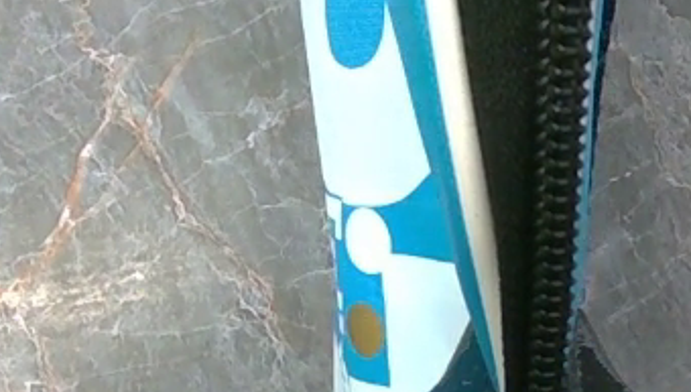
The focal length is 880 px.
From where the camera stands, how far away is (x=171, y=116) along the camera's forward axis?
0.815ft

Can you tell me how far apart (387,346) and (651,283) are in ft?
0.43

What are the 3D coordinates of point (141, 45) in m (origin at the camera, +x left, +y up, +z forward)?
(0.051, 0.039, 0.246)

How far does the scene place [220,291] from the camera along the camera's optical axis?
254 millimetres

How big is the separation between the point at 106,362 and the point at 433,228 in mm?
135

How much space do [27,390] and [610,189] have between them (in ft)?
0.56

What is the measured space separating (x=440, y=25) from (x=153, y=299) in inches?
6.91

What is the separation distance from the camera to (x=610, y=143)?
258 millimetres

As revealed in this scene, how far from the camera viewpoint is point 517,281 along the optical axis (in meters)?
0.10

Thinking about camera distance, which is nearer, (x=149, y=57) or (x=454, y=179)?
(x=454, y=179)

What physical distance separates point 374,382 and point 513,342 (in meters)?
0.08

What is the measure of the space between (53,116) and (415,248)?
0.418 feet

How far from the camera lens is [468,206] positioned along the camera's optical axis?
0.10 meters

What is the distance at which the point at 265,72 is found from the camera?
9.79 inches

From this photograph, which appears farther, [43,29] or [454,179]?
[43,29]

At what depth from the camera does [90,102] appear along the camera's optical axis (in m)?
0.25

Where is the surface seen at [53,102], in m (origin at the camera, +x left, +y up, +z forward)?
(0.071, 0.023, 0.246)

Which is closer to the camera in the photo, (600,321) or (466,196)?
(466,196)

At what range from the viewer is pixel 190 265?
0.829ft

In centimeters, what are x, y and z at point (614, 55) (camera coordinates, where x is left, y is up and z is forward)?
(-8.0, 4.2, 25.5)

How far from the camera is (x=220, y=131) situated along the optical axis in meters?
0.25
